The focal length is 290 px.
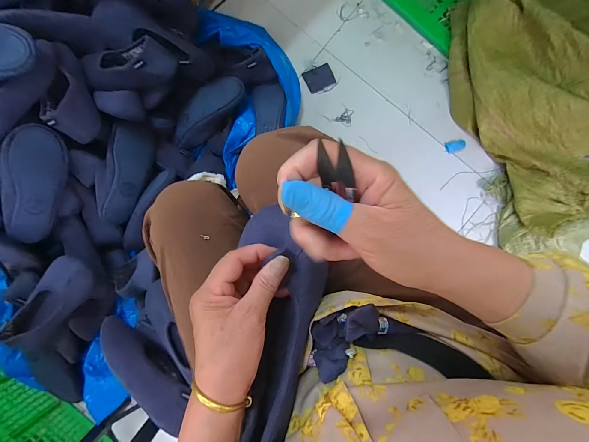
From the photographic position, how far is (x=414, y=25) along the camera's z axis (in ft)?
2.565

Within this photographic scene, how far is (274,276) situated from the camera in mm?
257

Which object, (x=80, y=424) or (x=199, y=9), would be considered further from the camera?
(x=80, y=424)

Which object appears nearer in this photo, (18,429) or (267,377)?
(267,377)

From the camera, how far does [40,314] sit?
0.661 meters

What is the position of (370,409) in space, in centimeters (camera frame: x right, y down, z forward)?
(5.4, 13.5, 20.5)

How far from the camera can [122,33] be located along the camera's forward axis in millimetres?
693

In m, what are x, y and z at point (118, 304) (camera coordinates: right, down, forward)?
(-0.476, 0.225, 0.773)

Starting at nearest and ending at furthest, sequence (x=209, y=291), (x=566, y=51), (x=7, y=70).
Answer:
(x=209, y=291) → (x=7, y=70) → (x=566, y=51)

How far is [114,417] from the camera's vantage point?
2.371 feet

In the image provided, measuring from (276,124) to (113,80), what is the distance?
38.3 centimetres

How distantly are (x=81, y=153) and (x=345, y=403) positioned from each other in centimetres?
73.6

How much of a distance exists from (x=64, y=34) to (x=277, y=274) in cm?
76.7

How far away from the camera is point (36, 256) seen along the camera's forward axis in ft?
2.280

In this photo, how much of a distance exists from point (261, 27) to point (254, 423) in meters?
0.888

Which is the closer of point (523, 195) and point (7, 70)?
point (7, 70)

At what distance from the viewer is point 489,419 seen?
0.164 metres

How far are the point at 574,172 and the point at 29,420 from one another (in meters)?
1.513

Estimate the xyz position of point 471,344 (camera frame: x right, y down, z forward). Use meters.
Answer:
(0.163, 0.114, 0.263)

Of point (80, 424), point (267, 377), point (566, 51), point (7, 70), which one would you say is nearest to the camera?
point (267, 377)

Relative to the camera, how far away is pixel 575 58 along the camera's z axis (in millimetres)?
625

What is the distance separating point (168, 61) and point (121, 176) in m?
0.282

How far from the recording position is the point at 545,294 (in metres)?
0.185
